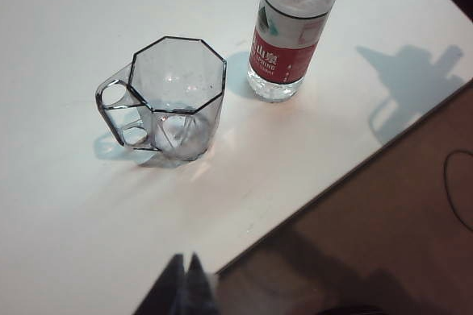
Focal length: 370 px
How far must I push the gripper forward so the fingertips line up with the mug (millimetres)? 262 millimeters
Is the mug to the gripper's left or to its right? Left
